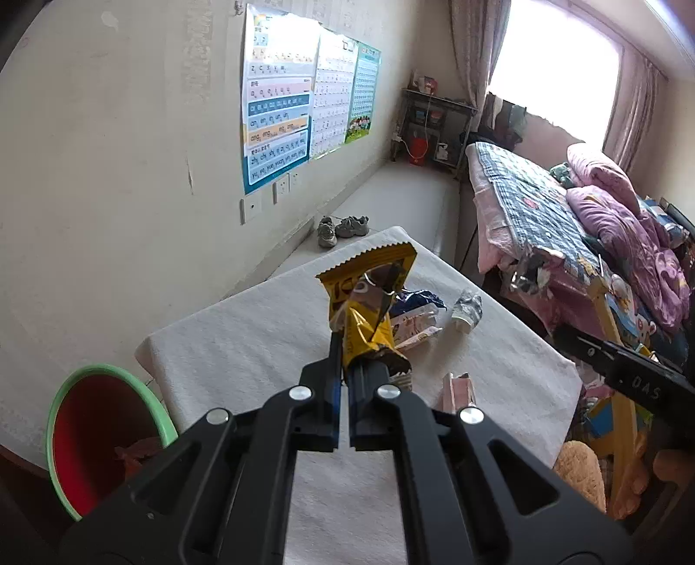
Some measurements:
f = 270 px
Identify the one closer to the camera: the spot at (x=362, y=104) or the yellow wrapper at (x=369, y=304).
I'd say the yellow wrapper at (x=369, y=304).
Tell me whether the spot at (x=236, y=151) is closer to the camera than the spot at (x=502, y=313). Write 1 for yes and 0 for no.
0
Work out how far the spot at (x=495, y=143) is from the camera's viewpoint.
Approximately 206.0 centimeters.
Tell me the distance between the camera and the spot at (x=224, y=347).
It's about 32.8 centimeters away.
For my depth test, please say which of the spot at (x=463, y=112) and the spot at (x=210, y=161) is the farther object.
Probably the spot at (x=463, y=112).
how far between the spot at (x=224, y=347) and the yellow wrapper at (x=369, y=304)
Straight line: 29.1 centimeters.
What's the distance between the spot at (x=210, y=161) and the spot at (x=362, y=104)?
Straight line: 109.1 centimeters.
